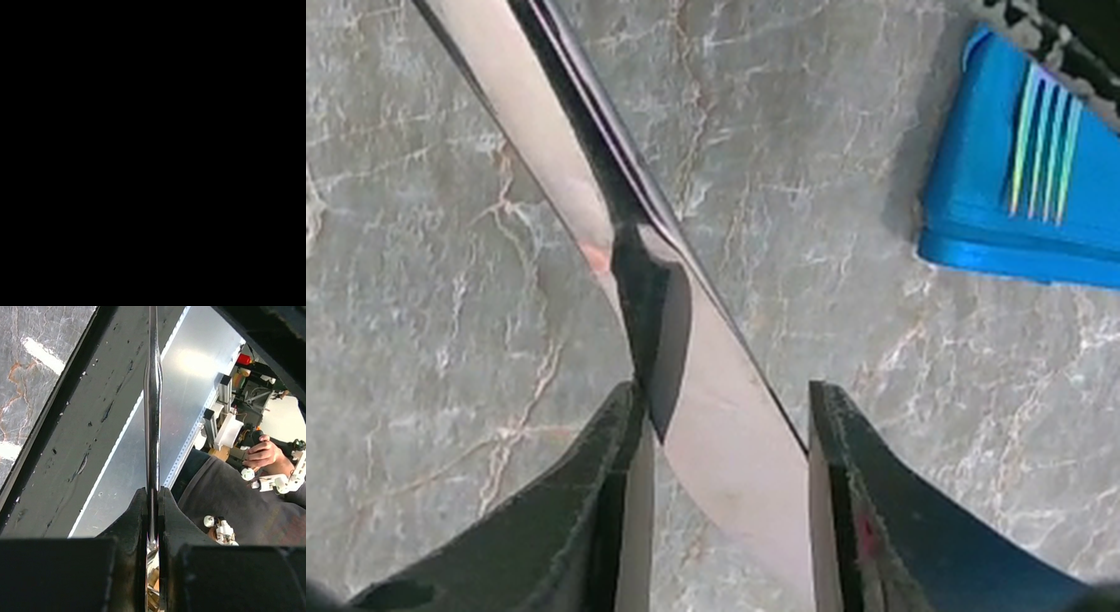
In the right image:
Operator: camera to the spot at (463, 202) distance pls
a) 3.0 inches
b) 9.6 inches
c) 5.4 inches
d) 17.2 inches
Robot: b) 9.6 inches
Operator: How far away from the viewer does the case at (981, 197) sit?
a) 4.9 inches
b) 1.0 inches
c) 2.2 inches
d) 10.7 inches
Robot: d) 10.7 inches
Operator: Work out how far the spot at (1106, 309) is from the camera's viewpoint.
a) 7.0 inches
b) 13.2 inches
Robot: b) 13.2 inches
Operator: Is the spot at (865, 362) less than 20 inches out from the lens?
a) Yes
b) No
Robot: a) Yes
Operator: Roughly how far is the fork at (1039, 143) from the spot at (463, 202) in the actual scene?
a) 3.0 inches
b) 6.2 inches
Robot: b) 6.2 inches
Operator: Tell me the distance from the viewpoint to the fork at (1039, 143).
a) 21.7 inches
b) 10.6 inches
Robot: b) 10.6 inches
